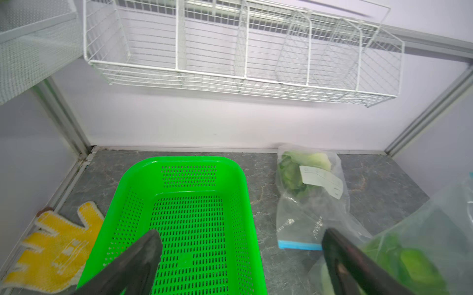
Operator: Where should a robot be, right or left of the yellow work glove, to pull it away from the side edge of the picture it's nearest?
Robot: right
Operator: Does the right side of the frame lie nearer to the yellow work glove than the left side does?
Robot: no
